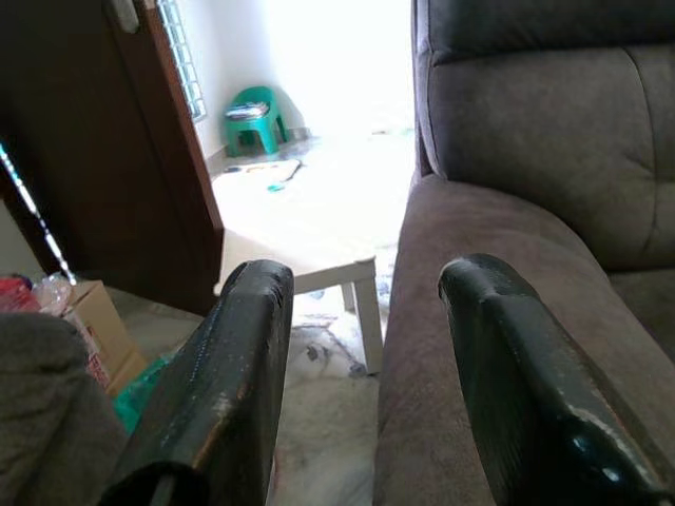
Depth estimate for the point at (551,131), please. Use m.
0.597 m

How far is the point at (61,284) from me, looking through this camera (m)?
0.832 m

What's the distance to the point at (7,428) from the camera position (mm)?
400 mm

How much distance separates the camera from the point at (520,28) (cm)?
59.9 cm

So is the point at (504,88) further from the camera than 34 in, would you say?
no

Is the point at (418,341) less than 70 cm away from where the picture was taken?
yes

